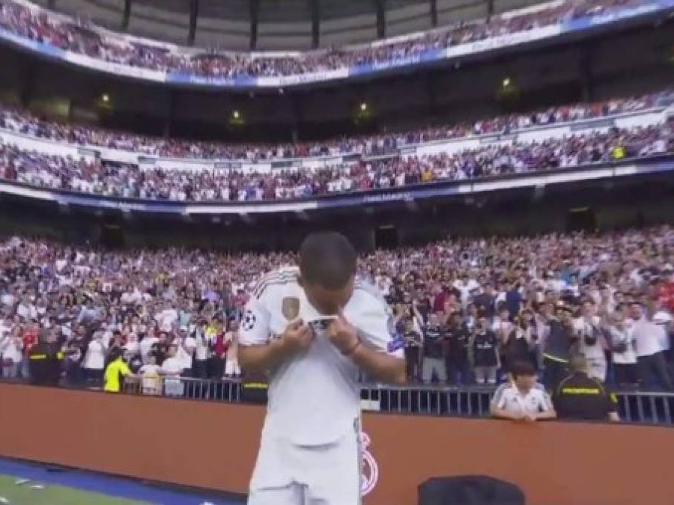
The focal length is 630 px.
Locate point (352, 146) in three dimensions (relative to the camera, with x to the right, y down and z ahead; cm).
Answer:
(82, -575, 3418)

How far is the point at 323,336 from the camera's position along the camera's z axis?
7.27 ft

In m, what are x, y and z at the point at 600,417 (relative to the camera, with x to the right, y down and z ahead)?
(2.70, 1.69, 6.59)

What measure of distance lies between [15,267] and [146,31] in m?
23.6

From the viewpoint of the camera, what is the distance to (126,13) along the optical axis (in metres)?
40.5

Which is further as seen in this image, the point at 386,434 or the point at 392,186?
the point at 392,186

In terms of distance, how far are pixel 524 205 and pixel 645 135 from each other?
18.9 ft

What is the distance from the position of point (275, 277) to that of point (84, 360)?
39.7 feet

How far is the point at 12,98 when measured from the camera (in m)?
33.0

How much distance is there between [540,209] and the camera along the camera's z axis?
28609 mm

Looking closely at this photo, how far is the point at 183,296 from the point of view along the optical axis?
2154cm

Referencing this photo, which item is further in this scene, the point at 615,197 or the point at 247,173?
the point at 247,173

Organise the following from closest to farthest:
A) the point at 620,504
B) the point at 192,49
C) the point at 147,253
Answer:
1. the point at 620,504
2. the point at 147,253
3. the point at 192,49

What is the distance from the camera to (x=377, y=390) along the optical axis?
9766 millimetres

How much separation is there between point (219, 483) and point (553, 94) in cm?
2891

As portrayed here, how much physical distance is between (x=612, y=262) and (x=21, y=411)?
14482 mm

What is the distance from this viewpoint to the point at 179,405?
8.43 m

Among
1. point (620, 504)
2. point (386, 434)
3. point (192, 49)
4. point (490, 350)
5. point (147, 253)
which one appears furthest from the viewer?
point (192, 49)

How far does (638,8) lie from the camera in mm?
26757

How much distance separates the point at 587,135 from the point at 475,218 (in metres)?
5.98

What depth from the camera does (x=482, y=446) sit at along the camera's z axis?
21.6ft

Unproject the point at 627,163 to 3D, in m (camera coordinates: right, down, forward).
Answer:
(10.77, -3.31, 23.89)
